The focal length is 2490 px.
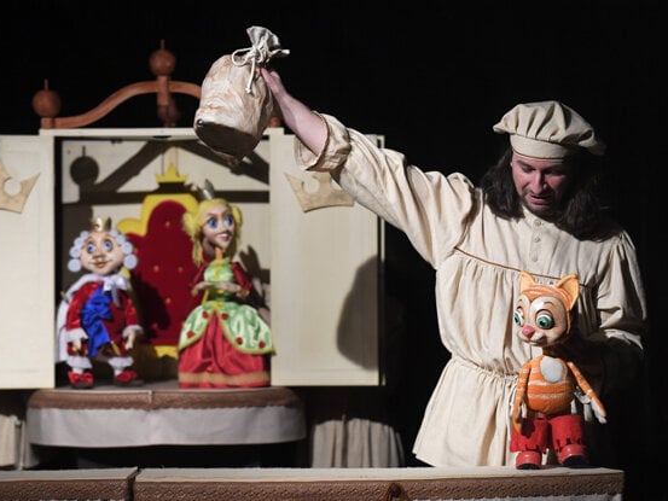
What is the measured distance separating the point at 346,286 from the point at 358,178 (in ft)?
9.77

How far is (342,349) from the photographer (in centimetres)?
859

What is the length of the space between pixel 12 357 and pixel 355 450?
1321 millimetres

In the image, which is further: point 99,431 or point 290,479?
point 99,431

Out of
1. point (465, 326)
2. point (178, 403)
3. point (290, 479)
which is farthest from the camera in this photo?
point (178, 403)

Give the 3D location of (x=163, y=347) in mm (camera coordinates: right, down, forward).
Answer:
(-651, 369, 9523)

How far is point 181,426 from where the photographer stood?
27.5 feet

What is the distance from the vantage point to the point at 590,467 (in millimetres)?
5055

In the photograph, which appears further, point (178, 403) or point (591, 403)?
point (178, 403)

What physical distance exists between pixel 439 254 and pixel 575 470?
983 millimetres

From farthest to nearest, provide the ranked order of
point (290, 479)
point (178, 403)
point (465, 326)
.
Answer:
1. point (178, 403)
2. point (465, 326)
3. point (290, 479)

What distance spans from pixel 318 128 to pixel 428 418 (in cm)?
75

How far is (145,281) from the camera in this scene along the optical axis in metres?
9.55

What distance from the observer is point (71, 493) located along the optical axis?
15.6 feet

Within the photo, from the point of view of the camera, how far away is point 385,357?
9074 mm

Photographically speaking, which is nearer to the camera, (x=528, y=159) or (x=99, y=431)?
(x=528, y=159)

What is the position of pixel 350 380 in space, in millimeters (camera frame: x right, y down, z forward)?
(58, 449, 8585)

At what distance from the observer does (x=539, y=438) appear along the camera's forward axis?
5107mm

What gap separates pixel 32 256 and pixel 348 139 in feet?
10.5

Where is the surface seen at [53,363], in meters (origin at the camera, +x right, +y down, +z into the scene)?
(-0.97, 0.39, 8.63)

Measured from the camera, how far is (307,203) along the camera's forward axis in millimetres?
8605

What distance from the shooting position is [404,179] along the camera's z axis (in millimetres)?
5709

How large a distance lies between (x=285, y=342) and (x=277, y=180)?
562mm
